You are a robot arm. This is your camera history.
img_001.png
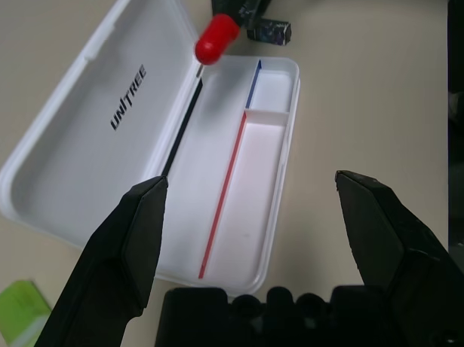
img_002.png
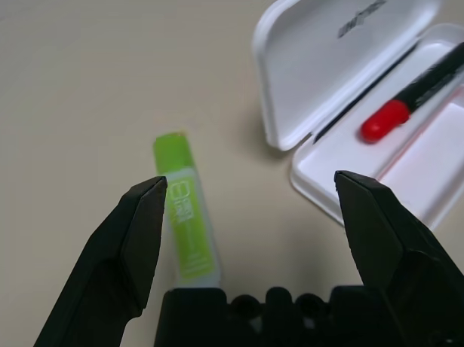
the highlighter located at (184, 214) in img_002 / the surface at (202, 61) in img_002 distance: 6.1 inches
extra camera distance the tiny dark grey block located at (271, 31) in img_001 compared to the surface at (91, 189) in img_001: 4.7 inches
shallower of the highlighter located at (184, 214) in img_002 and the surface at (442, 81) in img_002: the highlighter located at (184, 214) in img_002
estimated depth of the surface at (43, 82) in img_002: 10.6 inches
